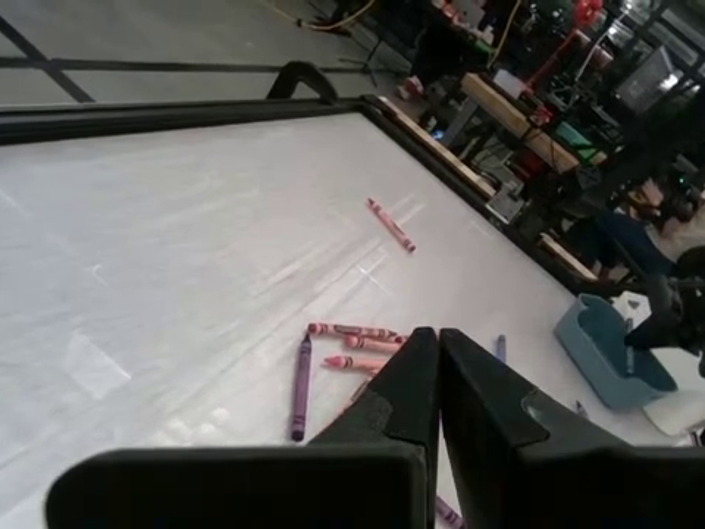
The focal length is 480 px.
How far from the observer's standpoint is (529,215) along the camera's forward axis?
77.3 cm

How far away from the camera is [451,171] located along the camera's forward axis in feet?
2.86

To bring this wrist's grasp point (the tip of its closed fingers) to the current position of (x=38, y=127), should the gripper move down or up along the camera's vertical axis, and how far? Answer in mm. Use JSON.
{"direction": "up", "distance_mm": 123}

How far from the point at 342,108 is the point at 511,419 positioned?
797 millimetres

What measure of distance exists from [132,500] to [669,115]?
744mm

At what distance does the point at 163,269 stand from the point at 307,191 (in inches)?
9.34

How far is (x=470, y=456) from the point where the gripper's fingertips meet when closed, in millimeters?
35

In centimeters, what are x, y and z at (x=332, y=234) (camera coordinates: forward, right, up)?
(51.9, -2.0, 3.3)

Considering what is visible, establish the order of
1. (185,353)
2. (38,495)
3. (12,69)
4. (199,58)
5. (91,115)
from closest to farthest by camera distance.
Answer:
(38,495)
(185,353)
(91,115)
(12,69)
(199,58)

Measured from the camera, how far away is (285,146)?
0.61 meters

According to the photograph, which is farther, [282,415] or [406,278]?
[406,278]

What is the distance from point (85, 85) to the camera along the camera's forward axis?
5.693 ft

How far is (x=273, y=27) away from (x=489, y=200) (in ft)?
10.52

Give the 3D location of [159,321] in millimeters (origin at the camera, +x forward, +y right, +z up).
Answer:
(320, -125, -37)

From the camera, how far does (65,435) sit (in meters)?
0.24

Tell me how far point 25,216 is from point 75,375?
124mm

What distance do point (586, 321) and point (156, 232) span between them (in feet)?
1.84

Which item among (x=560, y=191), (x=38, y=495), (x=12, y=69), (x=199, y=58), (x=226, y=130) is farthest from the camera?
(x=199, y=58)

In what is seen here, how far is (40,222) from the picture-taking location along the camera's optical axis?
12.87 inches

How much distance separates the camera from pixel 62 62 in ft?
5.80

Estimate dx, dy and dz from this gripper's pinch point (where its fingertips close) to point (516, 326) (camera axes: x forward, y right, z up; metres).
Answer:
(0.492, 0.193, -0.061)

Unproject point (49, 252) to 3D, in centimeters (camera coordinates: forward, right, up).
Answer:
(31.5, -19.0, 0.8)

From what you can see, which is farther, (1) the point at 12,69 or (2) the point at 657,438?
(1) the point at 12,69

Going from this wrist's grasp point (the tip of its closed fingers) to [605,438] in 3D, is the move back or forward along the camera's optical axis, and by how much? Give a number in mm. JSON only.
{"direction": "back", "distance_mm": 51}

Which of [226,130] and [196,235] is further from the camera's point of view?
[226,130]

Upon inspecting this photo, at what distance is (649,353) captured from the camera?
1.952 feet

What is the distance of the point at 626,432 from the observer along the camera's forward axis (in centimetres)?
55.3
